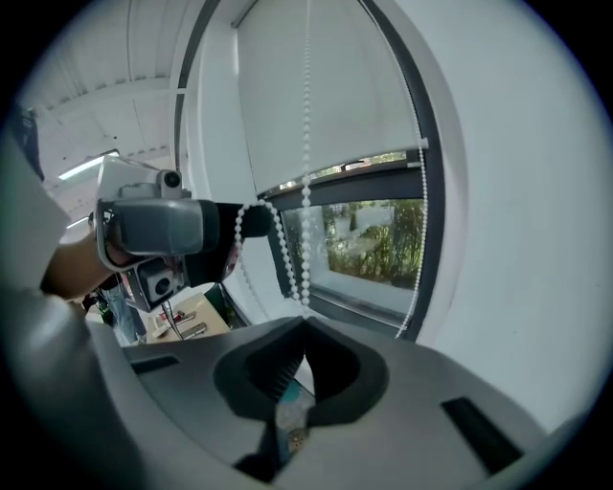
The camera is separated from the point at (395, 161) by 12 in.
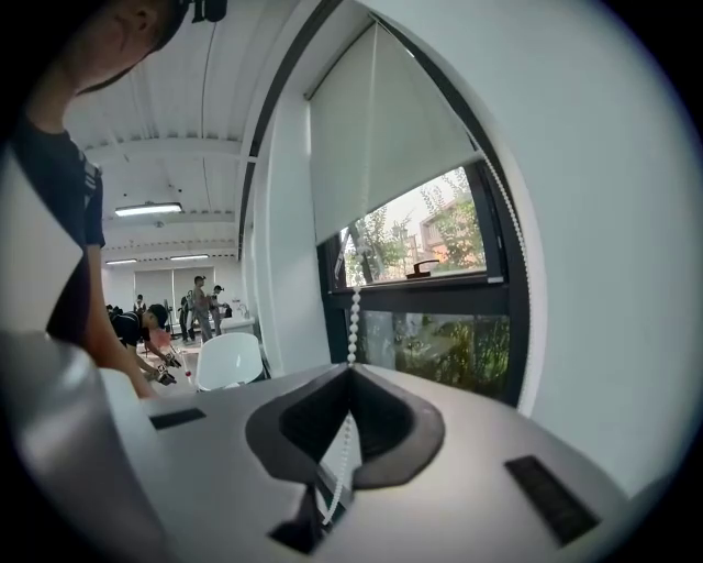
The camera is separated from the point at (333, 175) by 26 in.
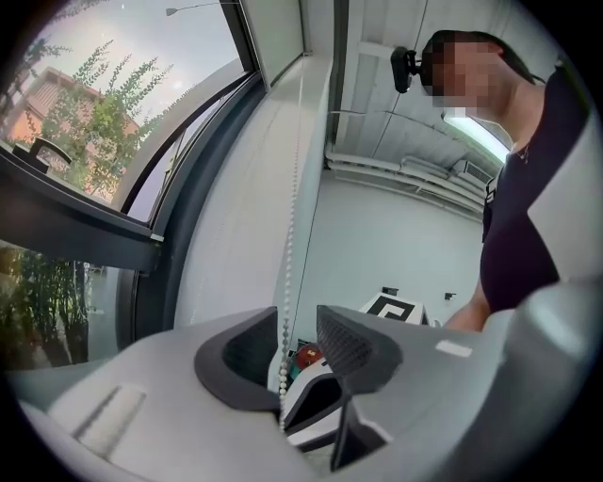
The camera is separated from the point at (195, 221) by 12 in.
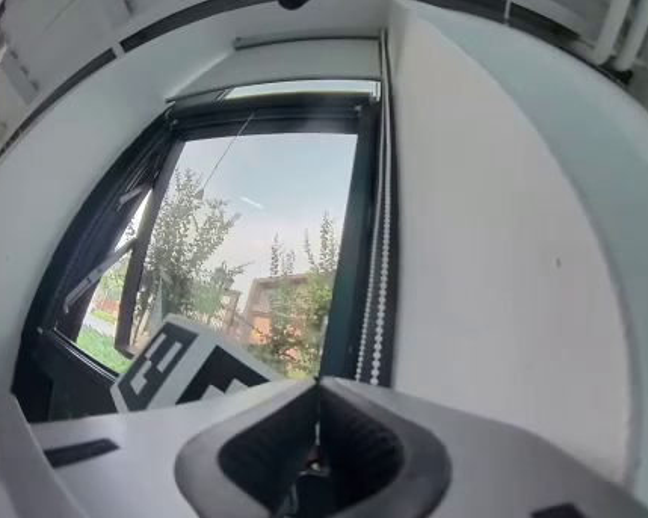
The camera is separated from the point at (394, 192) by 13 in.
